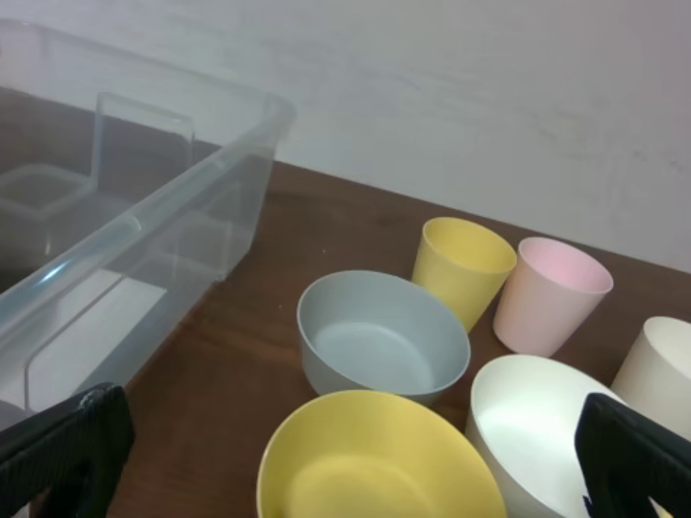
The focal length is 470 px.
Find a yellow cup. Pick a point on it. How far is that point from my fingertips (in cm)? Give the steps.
Where the fingertips would meet: pixel (346, 428), depth: about 9.5 cm
Yellow cup: pixel (464, 282), depth: about 34.1 cm
Forward = object depth - fingertip depth = 34.1 - 9.5 = 24.6 cm
Right of the fingertips: about 8.6 cm
Down from the fingertips: about -1.6 cm
Straight-line distance = sqrt(forward^2 + right^2 + down^2) = sqrt(24.6^2 + 8.6^2 + (-1.6)^2) = 26.1 cm
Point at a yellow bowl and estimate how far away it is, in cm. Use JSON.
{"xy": [366, 458], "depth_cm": 27.0}
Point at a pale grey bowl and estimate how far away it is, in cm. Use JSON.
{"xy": [385, 340], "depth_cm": 36.6}
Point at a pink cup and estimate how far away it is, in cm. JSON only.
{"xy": [557, 285], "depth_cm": 34.1}
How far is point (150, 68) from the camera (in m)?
0.39
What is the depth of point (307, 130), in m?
0.59
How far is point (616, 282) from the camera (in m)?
0.55
